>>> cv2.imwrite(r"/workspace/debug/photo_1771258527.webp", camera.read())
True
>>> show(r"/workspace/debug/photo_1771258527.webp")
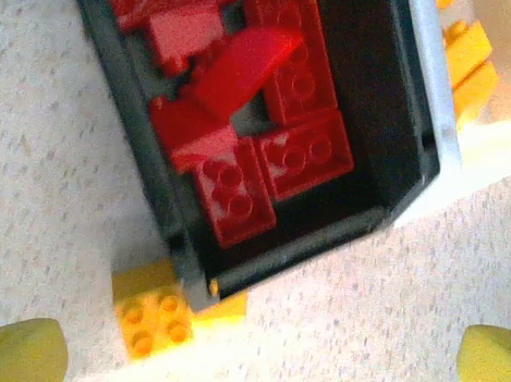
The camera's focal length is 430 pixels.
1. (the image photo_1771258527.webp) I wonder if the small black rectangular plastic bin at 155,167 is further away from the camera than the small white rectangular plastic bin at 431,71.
no
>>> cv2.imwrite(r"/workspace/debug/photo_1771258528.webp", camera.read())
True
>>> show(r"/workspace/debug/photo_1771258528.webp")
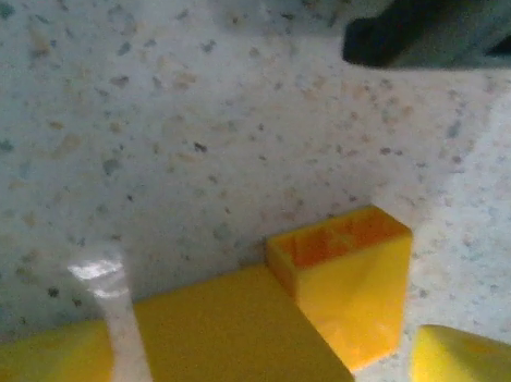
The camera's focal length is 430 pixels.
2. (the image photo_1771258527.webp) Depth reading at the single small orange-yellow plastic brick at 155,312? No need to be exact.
196 mm
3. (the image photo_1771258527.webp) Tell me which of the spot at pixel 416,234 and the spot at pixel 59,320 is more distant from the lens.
the spot at pixel 416,234
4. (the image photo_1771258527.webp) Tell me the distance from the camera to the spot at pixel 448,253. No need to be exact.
299 mm
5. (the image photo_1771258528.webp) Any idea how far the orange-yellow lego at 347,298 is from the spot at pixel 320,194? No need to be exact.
25 mm
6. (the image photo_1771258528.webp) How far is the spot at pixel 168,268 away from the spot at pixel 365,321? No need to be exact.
50 mm
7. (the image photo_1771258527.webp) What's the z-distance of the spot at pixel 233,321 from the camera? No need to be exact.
236 mm
